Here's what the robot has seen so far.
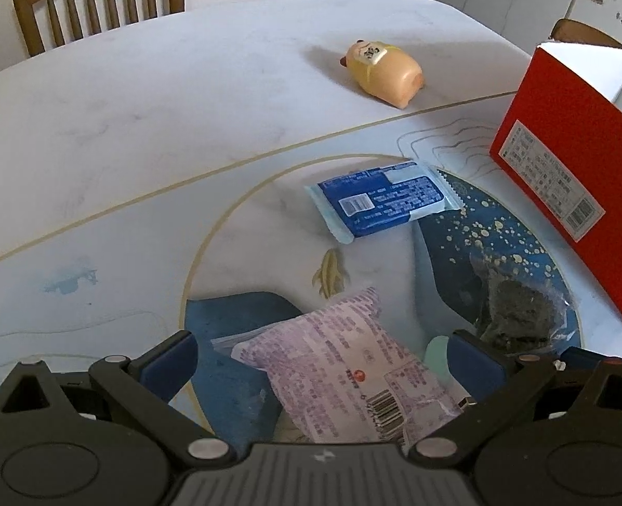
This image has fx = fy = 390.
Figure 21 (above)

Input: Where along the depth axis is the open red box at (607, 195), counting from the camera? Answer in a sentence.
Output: The depth of the open red box at (607, 195) is 0.208 m.
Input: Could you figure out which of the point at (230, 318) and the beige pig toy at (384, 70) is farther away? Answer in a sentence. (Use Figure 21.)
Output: Of the point at (230, 318) and the beige pig toy at (384, 70), the one sitting further away is the beige pig toy at (384, 70).
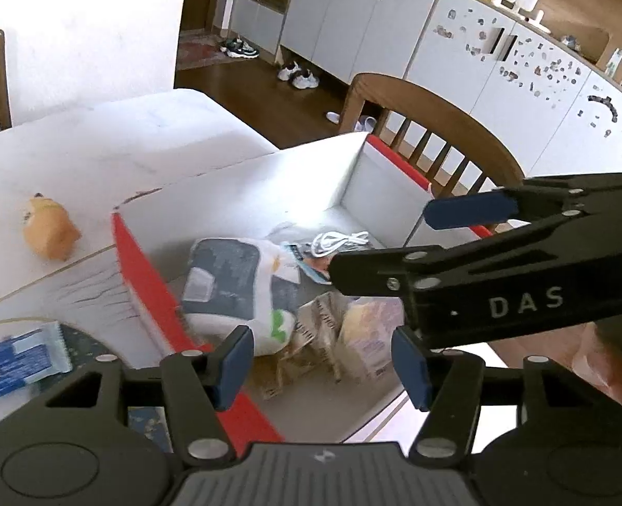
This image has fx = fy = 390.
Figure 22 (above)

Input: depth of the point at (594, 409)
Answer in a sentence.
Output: Along the camera's viewing axis, the point at (594, 409) is 0.060 m out.
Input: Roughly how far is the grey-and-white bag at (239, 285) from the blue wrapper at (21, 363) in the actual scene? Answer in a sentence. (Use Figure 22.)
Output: The straight-line distance between the grey-and-white bag at (239, 285) and the blue wrapper at (21, 363) is 0.198 m.
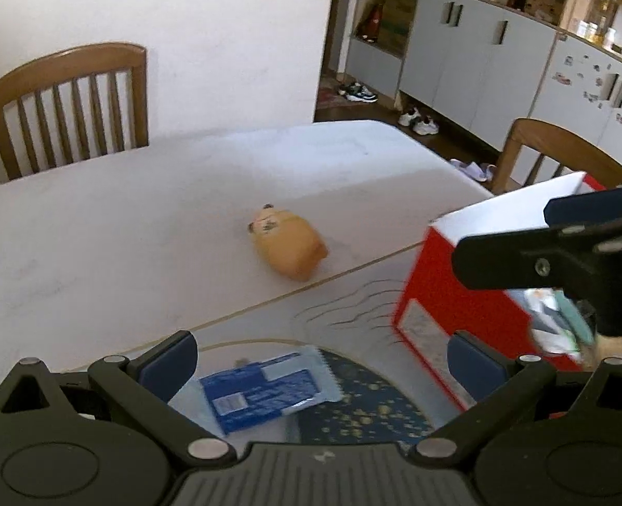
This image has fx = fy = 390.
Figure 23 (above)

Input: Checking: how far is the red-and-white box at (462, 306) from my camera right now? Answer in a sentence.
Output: From the lens, the red-and-white box at (462, 306) is about 0.242 m away.
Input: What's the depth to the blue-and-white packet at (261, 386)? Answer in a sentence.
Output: In this image, the depth of the blue-and-white packet at (261, 386) is roughly 0.252 m.
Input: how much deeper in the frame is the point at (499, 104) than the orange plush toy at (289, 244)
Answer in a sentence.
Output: The point at (499, 104) is more remote from the camera than the orange plush toy at (289, 244) by 1.569 m.
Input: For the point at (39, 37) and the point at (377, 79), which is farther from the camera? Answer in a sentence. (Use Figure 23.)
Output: Comparing the point at (39, 37) with the point at (377, 79), the object at greater depth is the point at (377, 79).
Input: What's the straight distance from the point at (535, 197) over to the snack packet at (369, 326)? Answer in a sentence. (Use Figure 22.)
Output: A straight line from the point at (535, 197) to the snack packet at (369, 326) would be 0.158 m long.
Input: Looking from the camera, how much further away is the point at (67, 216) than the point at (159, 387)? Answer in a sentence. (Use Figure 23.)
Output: The distance from the camera to the point at (67, 216) exceeds that to the point at (159, 387) by 0.265 m.
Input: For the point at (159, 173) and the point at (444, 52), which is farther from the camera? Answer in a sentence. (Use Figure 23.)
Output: Of the point at (159, 173) and the point at (444, 52), the one farther from the camera is the point at (444, 52).
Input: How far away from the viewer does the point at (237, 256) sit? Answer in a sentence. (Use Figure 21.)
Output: From where the picture was taken, the point at (237, 256) is about 0.222 m away.
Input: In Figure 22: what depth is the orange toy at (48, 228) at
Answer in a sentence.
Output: The orange toy at (48, 228) is at a depth of 0.297 m.
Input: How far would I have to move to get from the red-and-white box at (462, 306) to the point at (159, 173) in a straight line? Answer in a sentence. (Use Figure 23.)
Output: From the red-and-white box at (462, 306) to the point at (159, 173) it is 0.371 m.
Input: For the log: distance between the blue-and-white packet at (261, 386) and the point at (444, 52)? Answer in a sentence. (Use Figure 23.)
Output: Measured in 3D, the distance from the blue-and-white packet at (261, 386) to the point at (444, 52) is 2.417 m.
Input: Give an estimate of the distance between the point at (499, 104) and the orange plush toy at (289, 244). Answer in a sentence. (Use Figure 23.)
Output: As the crow flies, the point at (499, 104) to the orange plush toy at (289, 244) is 2.070 m.
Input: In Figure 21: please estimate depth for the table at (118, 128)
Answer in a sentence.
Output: The camera sees the table at (118, 128) at a depth of 0.276 m.
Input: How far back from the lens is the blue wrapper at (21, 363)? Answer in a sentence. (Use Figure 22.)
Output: The blue wrapper at (21, 363) lies at roughly 0.239 m from the camera.
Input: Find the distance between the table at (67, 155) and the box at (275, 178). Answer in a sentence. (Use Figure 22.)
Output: The table at (67, 155) and the box at (275, 178) sit about 0.296 m from each other.
